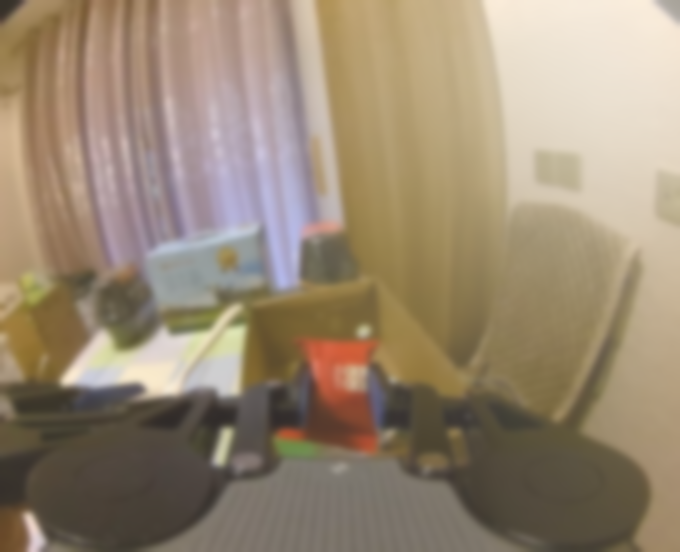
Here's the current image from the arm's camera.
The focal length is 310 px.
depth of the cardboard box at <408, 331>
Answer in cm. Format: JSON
{"estimate_cm": 41.0}
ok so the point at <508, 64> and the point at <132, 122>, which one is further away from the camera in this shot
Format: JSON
{"estimate": "point at <132, 122>"}
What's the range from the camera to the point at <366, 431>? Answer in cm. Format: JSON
{"estimate_cm": 12.9}
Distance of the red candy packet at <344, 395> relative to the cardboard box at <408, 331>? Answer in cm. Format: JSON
{"estimate_cm": 29.3}
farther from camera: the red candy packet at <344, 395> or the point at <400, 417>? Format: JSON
{"estimate": "red candy packet at <344, 395>"}
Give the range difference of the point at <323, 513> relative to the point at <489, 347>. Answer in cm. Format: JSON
{"estimate_cm": -87.0}
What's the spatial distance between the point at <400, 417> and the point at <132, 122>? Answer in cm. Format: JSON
{"estimate_cm": 182.4}
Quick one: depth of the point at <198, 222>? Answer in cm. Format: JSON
{"estimate_cm": 151.7}
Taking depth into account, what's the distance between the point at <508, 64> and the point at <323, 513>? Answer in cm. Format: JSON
{"estimate_cm": 100.9}
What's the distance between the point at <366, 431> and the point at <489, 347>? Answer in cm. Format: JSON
{"estimate_cm": 91.7}
